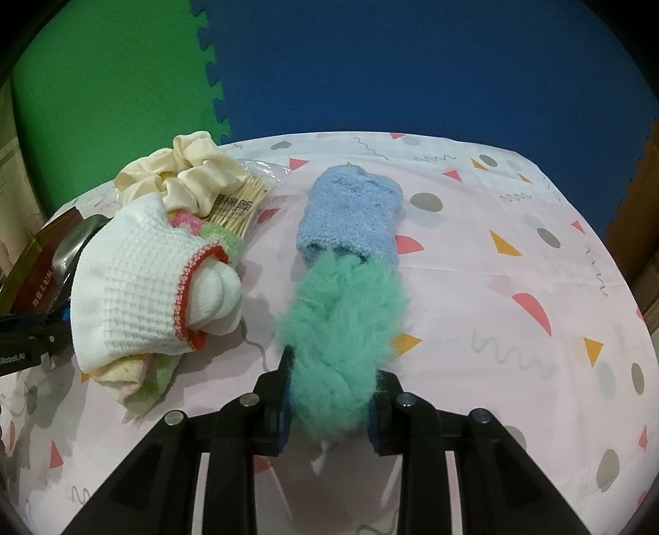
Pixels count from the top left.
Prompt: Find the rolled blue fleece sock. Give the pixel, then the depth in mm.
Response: (350, 213), 149 millimeters

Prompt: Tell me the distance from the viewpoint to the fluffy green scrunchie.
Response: 102 millimeters.

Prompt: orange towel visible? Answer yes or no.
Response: No.

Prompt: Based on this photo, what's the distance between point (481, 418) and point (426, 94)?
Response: 413 millimeters.

